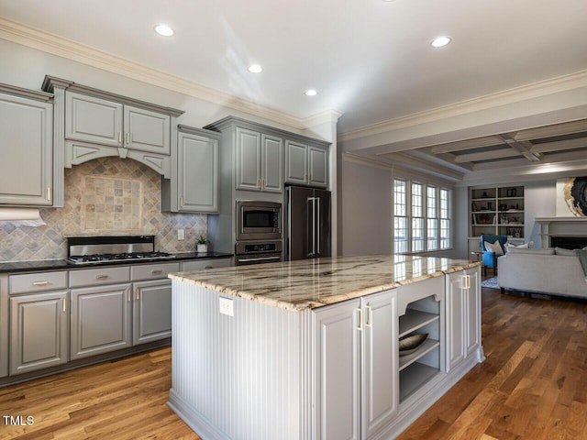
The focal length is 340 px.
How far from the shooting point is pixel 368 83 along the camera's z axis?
12.6 feet

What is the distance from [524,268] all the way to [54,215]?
6535 mm

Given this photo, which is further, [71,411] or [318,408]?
[71,411]

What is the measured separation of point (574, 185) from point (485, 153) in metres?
3.09

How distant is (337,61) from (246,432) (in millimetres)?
3172

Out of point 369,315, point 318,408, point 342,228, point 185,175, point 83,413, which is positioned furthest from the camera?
point 342,228

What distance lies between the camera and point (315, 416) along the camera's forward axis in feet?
4.58

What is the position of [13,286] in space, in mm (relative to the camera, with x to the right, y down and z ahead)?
(-2035, 483, 2447)

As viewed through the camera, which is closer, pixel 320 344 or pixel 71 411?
pixel 320 344

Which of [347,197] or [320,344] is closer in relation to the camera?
[320,344]

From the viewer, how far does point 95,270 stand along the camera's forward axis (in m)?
2.83

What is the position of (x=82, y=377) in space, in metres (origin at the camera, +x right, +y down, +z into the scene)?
(-1.67, 1.24, 2.65)

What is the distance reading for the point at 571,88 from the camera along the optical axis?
11.9ft

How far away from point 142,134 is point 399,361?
2.95 meters

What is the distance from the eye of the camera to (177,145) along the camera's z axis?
353 cm

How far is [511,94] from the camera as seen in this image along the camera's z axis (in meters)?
4.00

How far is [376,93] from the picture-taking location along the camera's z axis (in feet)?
13.4

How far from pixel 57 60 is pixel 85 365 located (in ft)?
8.90

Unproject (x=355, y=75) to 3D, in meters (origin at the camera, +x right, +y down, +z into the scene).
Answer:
(0.67, -1.56, 3.63)

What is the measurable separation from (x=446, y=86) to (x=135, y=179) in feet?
12.0

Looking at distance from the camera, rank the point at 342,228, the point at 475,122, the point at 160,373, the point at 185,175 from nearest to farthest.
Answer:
the point at 160,373, the point at 185,175, the point at 475,122, the point at 342,228

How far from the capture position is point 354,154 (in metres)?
6.25

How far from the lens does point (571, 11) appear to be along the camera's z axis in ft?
8.31
